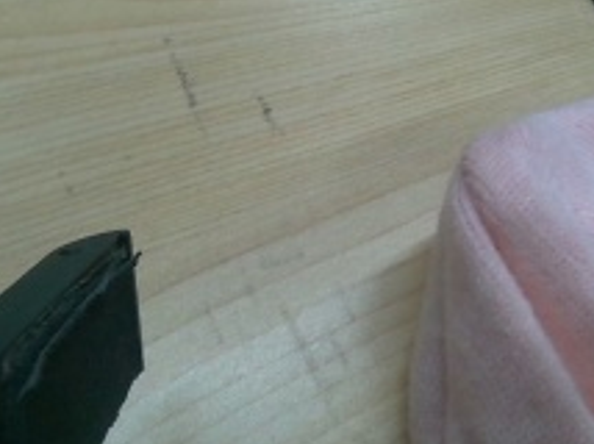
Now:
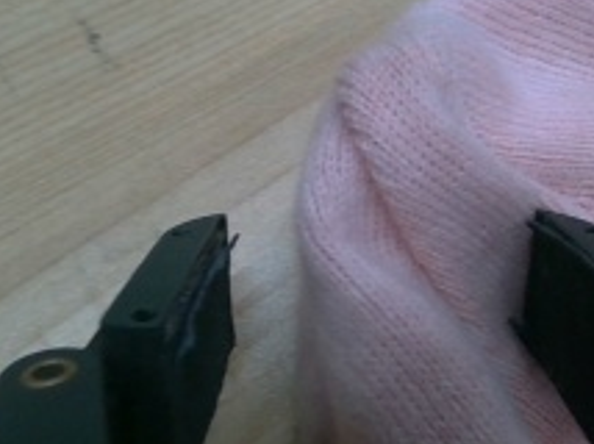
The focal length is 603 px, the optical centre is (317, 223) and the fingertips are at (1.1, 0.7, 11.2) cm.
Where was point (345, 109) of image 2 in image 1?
[468, 176]
